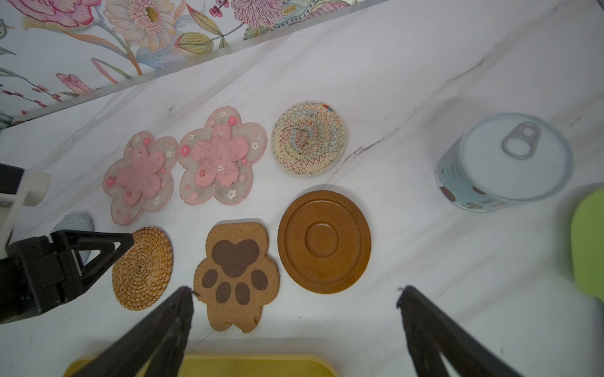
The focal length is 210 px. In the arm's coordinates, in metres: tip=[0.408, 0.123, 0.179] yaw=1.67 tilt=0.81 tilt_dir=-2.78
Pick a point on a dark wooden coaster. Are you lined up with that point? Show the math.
Dark wooden coaster: at (324, 241)
Going straight down, the gripper lands at: (328, 269)
Offset right in the image ~ -0.004 m
Offset up in the image ~ 0.029 m
Image right, in the arm's axes = (cos(yaw), sin(yaw)) = (cos(1.67), sin(1.67)) = (-0.099, 0.995)
Image up, in the arm's axes = (-sin(yaw), cos(yaw)) = (-0.995, -0.099)
Move = offset right * image right + offset up * image up = -0.004 * (-0.099, 0.995) + 0.029 * (-0.995, -0.099) = (-0.028, -0.007) m
Goal = tip + move = (0.408, 0.123) + (-0.028, -0.007) = (0.380, 0.116) m
Length of the move = sqrt((-0.028)**2 + (-0.007)**2) = 0.029 m
Lined up (within 0.02 m)? 0.029 >= 0.02, so no
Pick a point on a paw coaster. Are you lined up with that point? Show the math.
Paw coaster: at (236, 280)
Going straight down, the gripper lands at: (328, 269)
Offset right in the image ~ -0.116 m
Offset up in the image ~ -0.015 m
Image right, in the arm's axes = (cos(yaw), sin(yaw)) = (cos(1.67), sin(1.67)) = (-0.099, 0.995)
Image up, in the arm's axes = (-sin(yaw), cos(yaw)) = (-0.995, -0.099)
Move = offset right * image right + offset up * image up = -0.116 * (-0.099, 0.995) + (-0.015) * (-0.995, -0.099) = (0.026, -0.114) m
Goal = tip + move = (0.408, 0.123) + (0.026, -0.114) = (0.434, 0.009) m
Length of the move = sqrt(0.026**2 + (-0.114)**2) = 0.117 m
Lined up (within 0.02 m)? 0.117 >= 0.02, so no
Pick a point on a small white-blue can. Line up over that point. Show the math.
Small white-blue can: at (506, 165)
Going straight down, the gripper lands at: (328, 269)
Offset right in the image ~ 0.157 m
Offset up in the image ~ 0.081 m
Image right, in the arm's axes = (cos(yaw), sin(yaw)) = (cos(1.67), sin(1.67)) = (-0.099, 0.995)
Image up, in the arm's axes = (-sin(yaw), cos(yaw)) = (-0.995, -0.099)
Move = offset right * image right + offset up * image up = 0.157 * (-0.099, 0.995) + 0.081 * (-0.995, -0.099) = (-0.096, 0.148) m
Goal = tip + move = (0.408, 0.123) + (-0.096, 0.148) = (0.312, 0.271) m
Length of the move = sqrt((-0.096)**2 + 0.148**2) = 0.176 m
Lined up already (within 0.02 m)? 0.176 >= 0.02, so no
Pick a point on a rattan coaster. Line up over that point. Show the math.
Rattan coaster: at (143, 267)
Going straight down, the gripper lands at: (328, 269)
Offset right in the image ~ -0.268 m
Offset up in the image ~ -0.003 m
Image right, in the arm's axes = (cos(yaw), sin(yaw)) = (cos(1.67), sin(1.67)) = (-0.099, 0.995)
Image up, in the arm's axes = (-sin(yaw), cos(yaw)) = (-0.995, -0.099)
Move = offset right * image right + offset up * image up = -0.268 * (-0.099, 0.995) + (-0.003) * (-0.995, -0.099) = (0.030, -0.266) m
Goal = tip + move = (0.408, 0.123) + (0.030, -0.266) = (0.438, -0.143) m
Length of the move = sqrt(0.030**2 + (-0.266)**2) = 0.268 m
Lined up already (within 0.02 m)? 0.268 >= 0.02, so no
